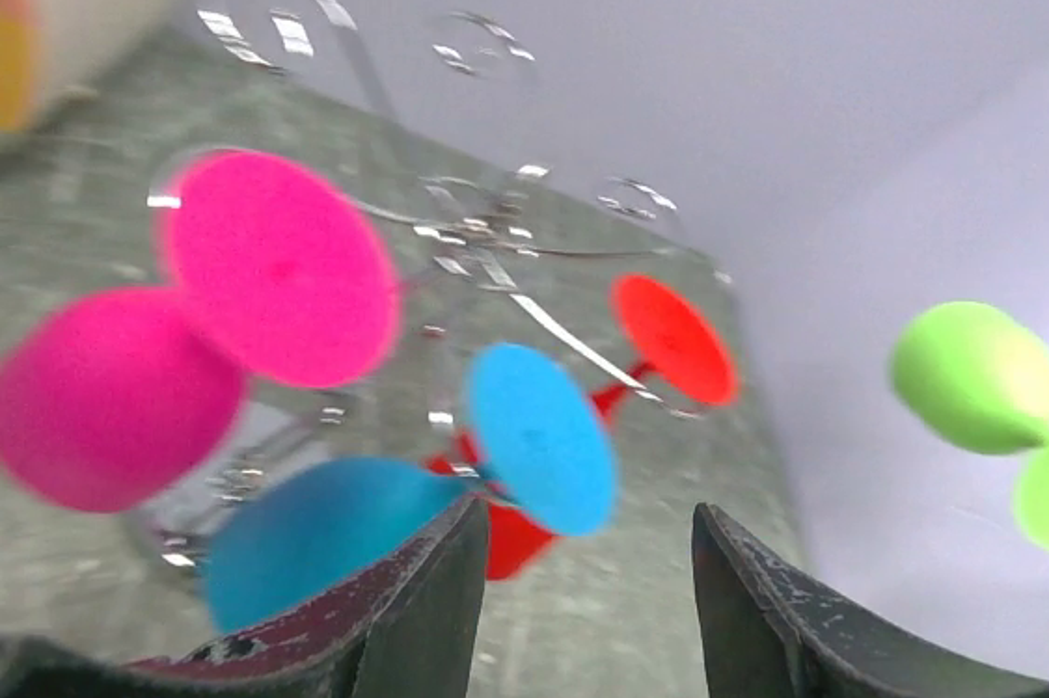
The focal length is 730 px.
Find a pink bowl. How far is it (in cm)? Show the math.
Position in the image: (118, 399)
Edges: (43, 324), (174, 480)
Span in pixels = √((174 − 43)² + (480 − 324)²) = 204 px
Actual span ≈ 7.1 cm
Distance = focal length × actual span / span in pixels = 730 × 7.1 / 204 = 25.4 cm
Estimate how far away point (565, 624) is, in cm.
64.8
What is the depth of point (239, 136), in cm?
64.3
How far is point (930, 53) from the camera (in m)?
0.81
